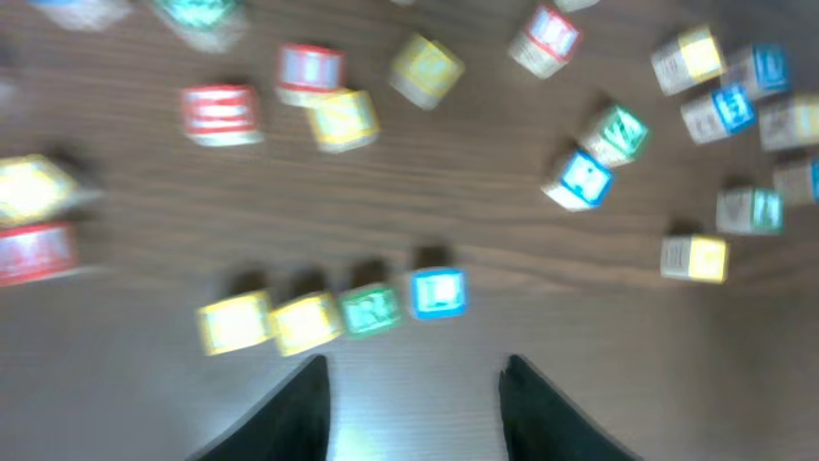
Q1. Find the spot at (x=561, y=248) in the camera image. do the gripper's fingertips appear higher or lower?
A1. lower

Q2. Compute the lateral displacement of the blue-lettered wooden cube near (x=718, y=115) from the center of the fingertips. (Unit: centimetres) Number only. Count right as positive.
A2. 23.8

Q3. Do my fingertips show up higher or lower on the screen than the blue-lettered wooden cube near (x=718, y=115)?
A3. lower

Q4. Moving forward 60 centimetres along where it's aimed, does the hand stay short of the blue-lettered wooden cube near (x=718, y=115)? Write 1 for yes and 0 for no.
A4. 0

